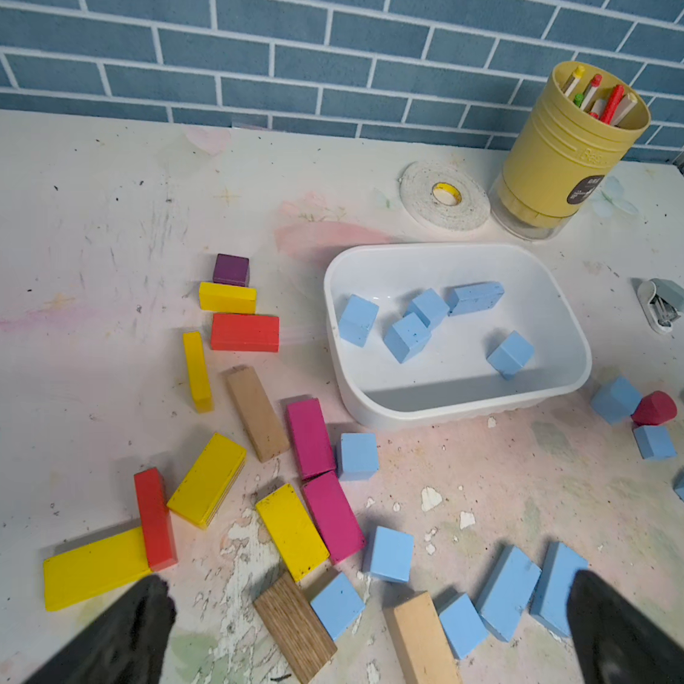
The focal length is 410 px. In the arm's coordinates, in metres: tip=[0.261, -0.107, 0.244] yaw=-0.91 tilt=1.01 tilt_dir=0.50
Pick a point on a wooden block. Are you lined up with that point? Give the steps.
Wooden block: at (301, 637)
Where the gripper would land if lowered straight down: (289, 592)
Error right in the picture ~ 0.010 m
Error up in the picture ~ -0.024 m
Picture right, in the arm's axes = (cos(yaw), sin(yaw)) = (cos(-0.91), sin(-0.91)) = (0.614, -0.790)
Picture up, in the arm's axes = (-sin(yaw), cos(yaw)) = (0.790, 0.614)
Move = error right * picture right + error up * picture up = 0.010 * (0.614, -0.790) + (-0.024) * (0.790, 0.614) = (-0.013, -0.023) m
Target = tip + move = (0.261, -0.107) + (-0.013, -0.023) = (0.248, -0.130) m
Length of the move = sqrt((-0.013)**2 + (-0.023)**2) = 0.026 m
Lined up (within 0.02 m)? 0.026 >= 0.02, so no
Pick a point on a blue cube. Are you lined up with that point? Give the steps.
Blue cube: at (506, 594)
Where the gripper would land if lowered straight down: (289, 592)
Error right in the picture ~ 0.167 m
Error up in the picture ~ -0.002 m
Picture right, in the arm's axes = (cos(yaw), sin(yaw)) = (cos(-0.91), sin(-0.91)) = (0.614, -0.790)
Picture up, in the arm's axes = (-sin(yaw), cos(yaw)) = (0.790, 0.614)
Move = error right * picture right + error up * picture up = 0.167 * (0.614, -0.790) + (-0.002) * (0.790, 0.614) = (0.101, -0.133) m
Target = tip + move = (0.261, -0.107) + (0.101, -0.133) = (0.362, -0.240) m
Length of the move = sqrt(0.101**2 + (-0.133)**2) = 0.167 m
Lined up (within 0.02 m)? 0.167 >= 0.02, so no
